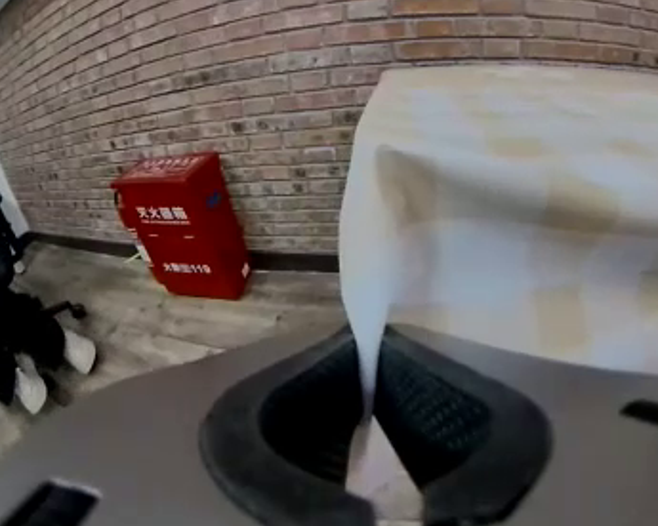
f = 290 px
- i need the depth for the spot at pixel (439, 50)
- 23.9 inches
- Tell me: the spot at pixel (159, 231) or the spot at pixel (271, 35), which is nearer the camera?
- The spot at pixel (271, 35)
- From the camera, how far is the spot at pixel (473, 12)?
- 20.1 inches
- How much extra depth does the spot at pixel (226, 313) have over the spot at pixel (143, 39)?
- 17.4 inches
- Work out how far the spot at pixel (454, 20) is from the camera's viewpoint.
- 21.2 inches
